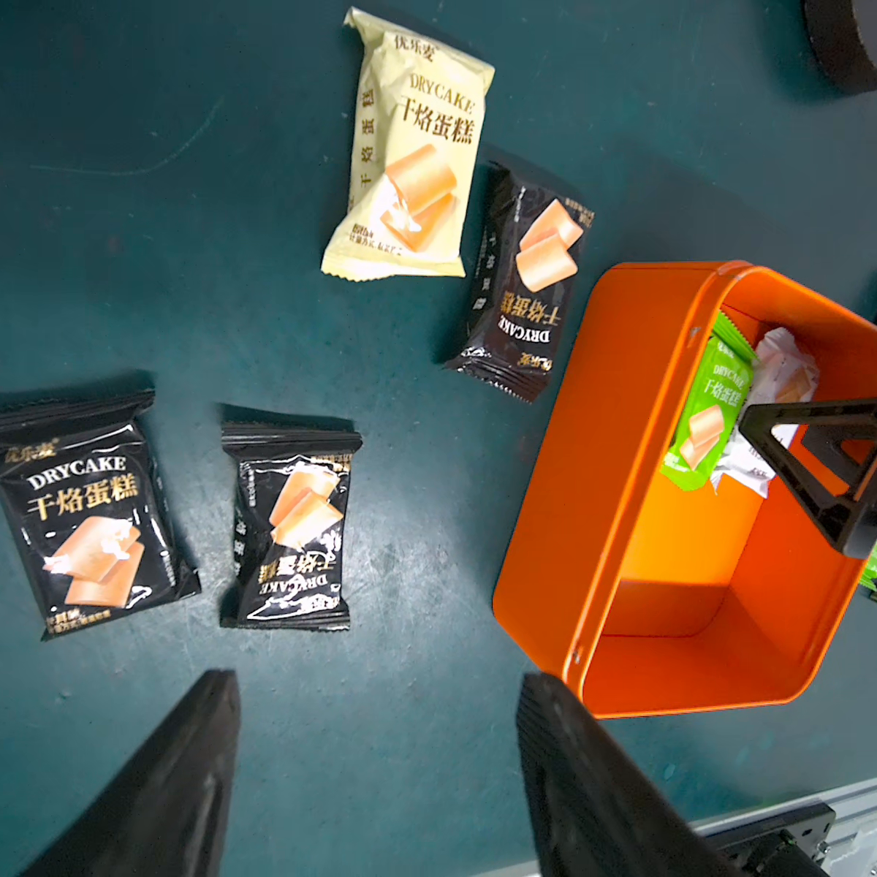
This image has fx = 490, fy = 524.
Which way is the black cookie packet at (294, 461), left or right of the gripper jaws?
left
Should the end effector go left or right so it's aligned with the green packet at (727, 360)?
right
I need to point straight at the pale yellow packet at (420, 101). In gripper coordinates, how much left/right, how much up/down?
12 mm to the right; 104 mm up
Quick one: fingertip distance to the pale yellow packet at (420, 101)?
163 mm
